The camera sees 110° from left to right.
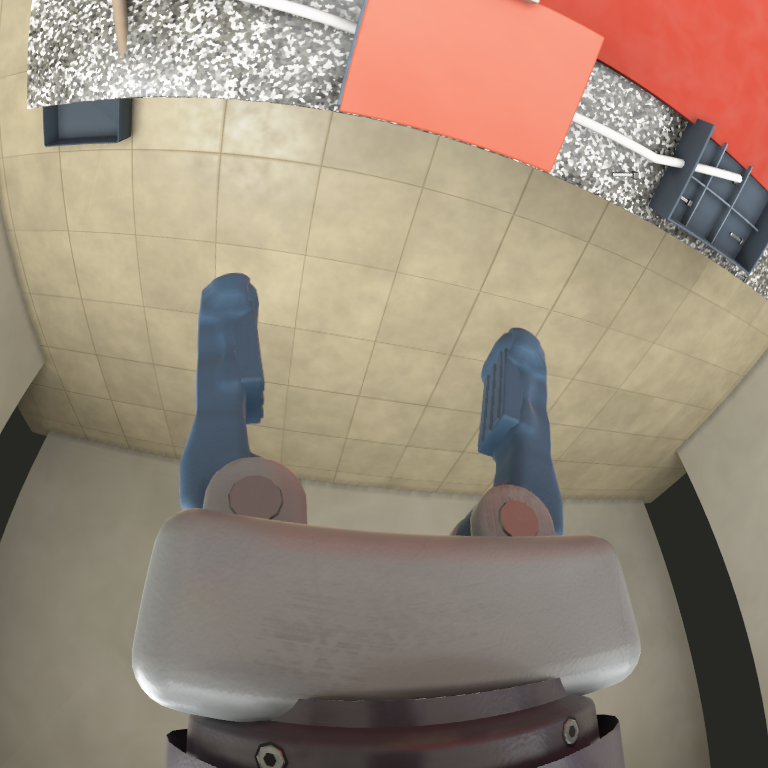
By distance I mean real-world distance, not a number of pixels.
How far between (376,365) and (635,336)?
112.0 cm

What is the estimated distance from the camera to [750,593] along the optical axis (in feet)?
4.31

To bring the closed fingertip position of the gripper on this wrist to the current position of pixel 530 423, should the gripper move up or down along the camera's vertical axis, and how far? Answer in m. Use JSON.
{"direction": "down", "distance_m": 0.028}

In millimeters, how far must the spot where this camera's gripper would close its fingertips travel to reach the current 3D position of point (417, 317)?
1303

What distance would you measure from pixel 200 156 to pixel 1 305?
1.05 meters

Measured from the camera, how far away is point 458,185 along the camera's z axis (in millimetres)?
1060

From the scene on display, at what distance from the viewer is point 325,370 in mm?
1567

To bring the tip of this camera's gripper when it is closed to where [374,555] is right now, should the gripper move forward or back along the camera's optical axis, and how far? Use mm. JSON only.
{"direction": "back", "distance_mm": 75}

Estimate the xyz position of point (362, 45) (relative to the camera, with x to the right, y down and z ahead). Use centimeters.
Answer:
(-1.4, -22.6, 19.9)

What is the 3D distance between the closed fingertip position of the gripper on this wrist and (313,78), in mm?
346

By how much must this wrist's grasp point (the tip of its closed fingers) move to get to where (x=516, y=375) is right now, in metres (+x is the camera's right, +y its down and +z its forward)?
(0.039, 0.015, -0.014)

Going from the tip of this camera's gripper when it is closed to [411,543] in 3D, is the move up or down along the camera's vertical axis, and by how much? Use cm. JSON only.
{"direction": "down", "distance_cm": 3.9}

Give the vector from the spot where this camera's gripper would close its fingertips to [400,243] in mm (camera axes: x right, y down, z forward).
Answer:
(53, -421, 1073)

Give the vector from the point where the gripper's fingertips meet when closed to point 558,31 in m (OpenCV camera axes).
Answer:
(0.124, -0.230, 0.062)

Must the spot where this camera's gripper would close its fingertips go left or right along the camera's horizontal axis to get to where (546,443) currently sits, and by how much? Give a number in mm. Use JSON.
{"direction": "right", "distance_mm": 42}

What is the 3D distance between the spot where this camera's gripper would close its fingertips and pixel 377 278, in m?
1.21

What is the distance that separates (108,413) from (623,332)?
246.4cm

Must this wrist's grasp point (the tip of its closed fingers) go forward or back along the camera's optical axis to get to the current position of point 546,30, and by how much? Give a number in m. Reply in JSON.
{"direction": "forward", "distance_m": 0.063}

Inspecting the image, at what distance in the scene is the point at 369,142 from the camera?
96.4 centimetres

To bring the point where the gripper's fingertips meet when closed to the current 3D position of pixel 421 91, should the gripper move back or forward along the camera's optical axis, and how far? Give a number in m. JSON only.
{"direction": "forward", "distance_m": 0.103}
